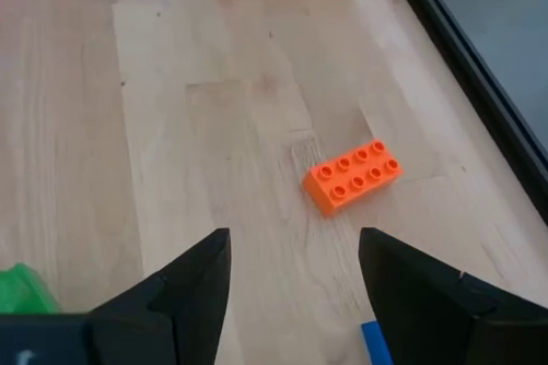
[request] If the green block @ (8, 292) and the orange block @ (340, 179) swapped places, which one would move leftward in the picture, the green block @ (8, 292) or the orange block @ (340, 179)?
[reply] The orange block.
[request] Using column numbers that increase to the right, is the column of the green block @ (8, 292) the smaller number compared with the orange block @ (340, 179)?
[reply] Yes.
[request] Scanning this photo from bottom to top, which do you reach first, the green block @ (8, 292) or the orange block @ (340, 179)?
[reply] The green block.
